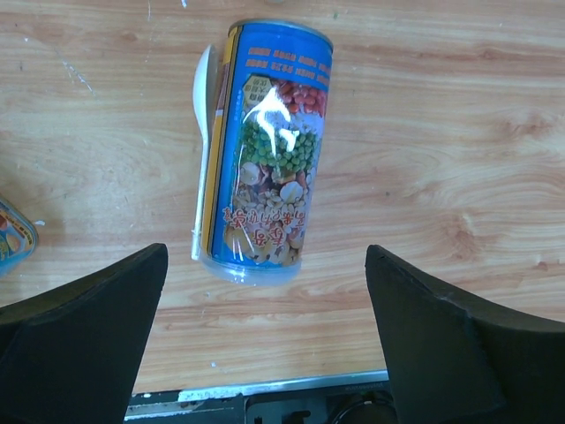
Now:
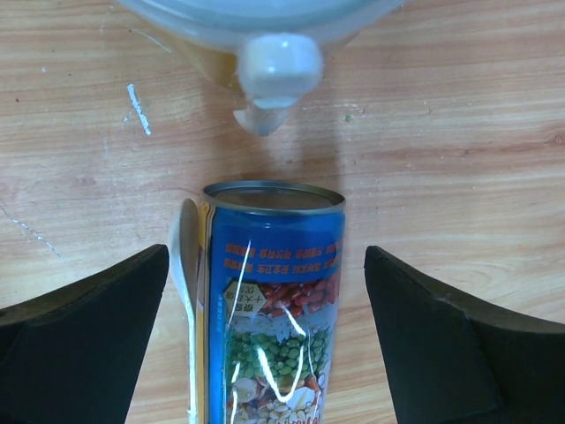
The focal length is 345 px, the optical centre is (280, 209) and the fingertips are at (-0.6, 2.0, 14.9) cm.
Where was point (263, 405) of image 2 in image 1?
[262, 192]
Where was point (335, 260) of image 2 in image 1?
[324, 80]
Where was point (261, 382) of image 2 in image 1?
[263, 170]
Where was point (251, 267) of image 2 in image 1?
[266, 63]
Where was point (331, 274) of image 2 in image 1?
[321, 89]
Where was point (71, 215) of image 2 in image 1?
[112, 64]
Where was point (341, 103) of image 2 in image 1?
[331, 4]
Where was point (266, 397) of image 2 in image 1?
[265, 185]
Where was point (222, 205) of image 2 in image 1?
[248, 22]
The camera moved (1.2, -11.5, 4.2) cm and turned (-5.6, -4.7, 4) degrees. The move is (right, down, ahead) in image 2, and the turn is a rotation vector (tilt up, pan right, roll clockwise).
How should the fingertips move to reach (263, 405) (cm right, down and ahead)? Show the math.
Match in image 1: (262, 192)
Lens distortion: small
With the camera's turn undone = (262, 192) rotated by (5.6, 4.7, -4) degrees = (288, 158)
Parallax in y = 158 − 405 = -247 px
Pixels from centre = 158 − 209 = -51 px
Depth = (focal length × move down − pixels from centre × move ahead) ÷ parallax = (345 × (-11.5) − (-51) × 4.2) ÷ (-247) = (-3967.5 − (-214.2)) ÷ (-247) = -3753.3 ÷ (-247) = 15.2 cm
Right of the camera = (x − centre x) × depth ÷ focal length = (263 − 280) × 15.2 ÷ 345 = -0.7 cm
Down from the camera = (y − centre y) × depth ÷ focal length = (405 − 209) × 15.2 ÷ 345 = 8.6 cm
From the fingertips = (right, down, depth) − fingertips = (-0.7, 8.6, 15.2) − (-0.6, 2.0, 14.9) = (-0.1, 6.6, 0.3) cm
Would the fingertips close on that exact spot? no
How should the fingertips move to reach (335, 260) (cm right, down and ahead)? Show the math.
Match in image 1: (324, 80)
Lens distortion: small
With the camera's turn undone = (324, 80) rotated by (5.6, 4.7, -4) degrees = (345, 34)
Parallax in y = 34 − 260 = -226 px
Pixels from centre = 34 − 209 = -175 px
Depth = (focal length × move down − pixels from centre × move ahead) ÷ parallax = (345 × (-11.5) − (-175) × 4.2) ÷ (-226) = (-3967.5 − (-735)) ÷ (-226) = -3232.5 ÷ (-226) = 14.3 cm
Right of the camera = (x − centre x) × depth ÷ focal length = (335 − 280) × 14.3 ÷ 345 = 2.3 cm
Down from the camera = (y − centre y) × depth ÷ focal length = (260 − 209) × 14.3 ÷ 345 = 2.1 cm
From the fingertips = (right, down, depth) − fingertips = (2.3, 2.1, 14.3) − (-0.6, 2.0, 14.9) = (2.9, 0.1, -0.6) cm
Would the fingertips close on that exact spot? maybe
